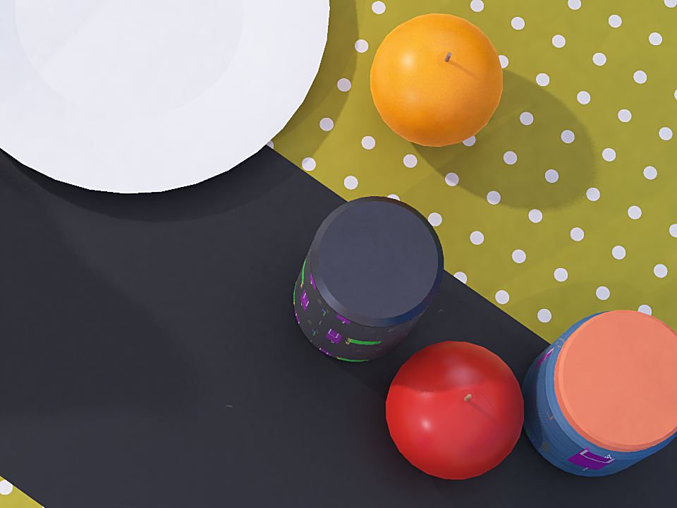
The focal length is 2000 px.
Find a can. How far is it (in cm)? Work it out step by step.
Pixel: (367, 278)
Edge pixels: (307, 254), (429, 304)
Apparent span = √((429 − 307)² + (304 − 254)²) = 132 px
Real span ≈ 7.2 cm
Depth = focal length × real span ÷ apparent span = 2000 × 7.2 ÷ 132 = 109.1 cm
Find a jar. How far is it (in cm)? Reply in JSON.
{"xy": [604, 394], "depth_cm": 110.3}
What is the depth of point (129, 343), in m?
1.180
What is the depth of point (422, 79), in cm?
116.5
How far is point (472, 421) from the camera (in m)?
1.118
